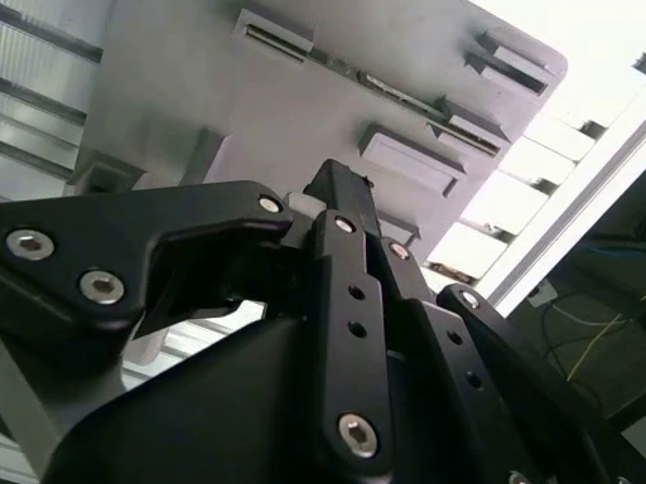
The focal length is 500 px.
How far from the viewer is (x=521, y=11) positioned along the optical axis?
24.1 centimetres

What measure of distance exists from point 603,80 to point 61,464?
29.2 cm

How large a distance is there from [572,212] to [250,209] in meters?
0.260

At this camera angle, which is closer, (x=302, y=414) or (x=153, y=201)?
(x=302, y=414)

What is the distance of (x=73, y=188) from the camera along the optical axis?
25.5cm

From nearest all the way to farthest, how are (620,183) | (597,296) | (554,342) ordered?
(620,183) < (597,296) < (554,342)

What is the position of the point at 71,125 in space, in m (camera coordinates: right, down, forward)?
(-0.144, -0.067, 0.277)

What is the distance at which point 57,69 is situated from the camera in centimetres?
25.8

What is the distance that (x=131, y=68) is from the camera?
25.3 cm

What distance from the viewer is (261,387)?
0.076 metres

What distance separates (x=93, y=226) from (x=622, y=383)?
6.316 ft

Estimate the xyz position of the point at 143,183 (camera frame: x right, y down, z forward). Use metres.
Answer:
(-0.104, -0.034, 0.283)

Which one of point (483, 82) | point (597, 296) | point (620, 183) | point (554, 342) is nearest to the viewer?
point (483, 82)

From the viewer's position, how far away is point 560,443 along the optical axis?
0.318ft

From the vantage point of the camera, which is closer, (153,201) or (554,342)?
(153,201)

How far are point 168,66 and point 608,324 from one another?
1.565 m

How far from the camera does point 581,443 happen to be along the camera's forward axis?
0.306 feet

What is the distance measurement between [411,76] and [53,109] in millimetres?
198

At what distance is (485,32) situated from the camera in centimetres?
24.1

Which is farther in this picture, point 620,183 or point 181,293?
point 620,183

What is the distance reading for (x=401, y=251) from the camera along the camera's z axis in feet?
0.440

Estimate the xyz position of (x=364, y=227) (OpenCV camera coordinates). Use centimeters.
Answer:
(1.1, -0.4, 13.5)

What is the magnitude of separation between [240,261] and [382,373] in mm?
45
